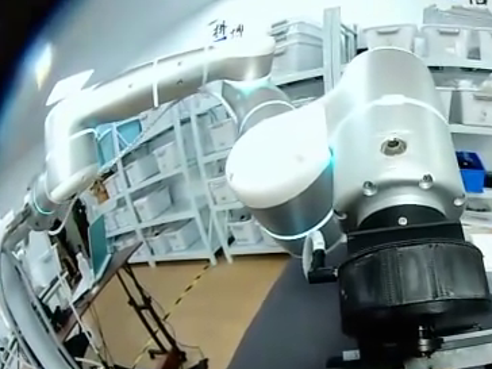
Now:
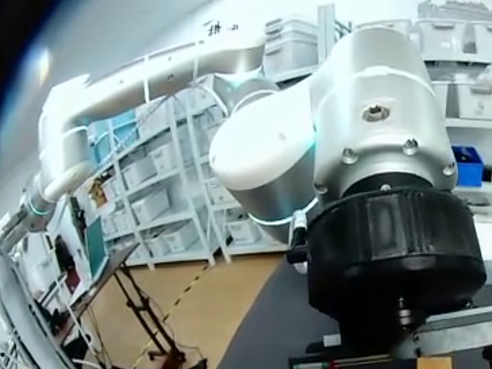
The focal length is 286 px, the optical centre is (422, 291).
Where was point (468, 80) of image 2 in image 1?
[472, 86]
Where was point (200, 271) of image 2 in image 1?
[201, 270]
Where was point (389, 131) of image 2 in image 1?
[407, 166]
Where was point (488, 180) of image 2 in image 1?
[490, 186]
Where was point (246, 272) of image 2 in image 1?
[247, 272]
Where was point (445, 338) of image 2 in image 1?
[454, 357]
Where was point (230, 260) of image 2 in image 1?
[231, 260]
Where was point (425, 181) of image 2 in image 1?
[438, 213]
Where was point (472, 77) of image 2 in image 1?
[476, 84]
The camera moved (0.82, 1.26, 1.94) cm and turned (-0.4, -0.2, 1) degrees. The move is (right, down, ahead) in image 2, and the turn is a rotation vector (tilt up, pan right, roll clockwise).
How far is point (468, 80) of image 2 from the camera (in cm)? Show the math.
In image 1: (472, 86)
Lens distortion: too large to triangulate
Depth ≈ 123.6 cm
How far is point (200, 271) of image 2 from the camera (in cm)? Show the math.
In image 1: (201, 270)
Lens distortion: too large to triangulate
Depth ≈ 201.1 cm
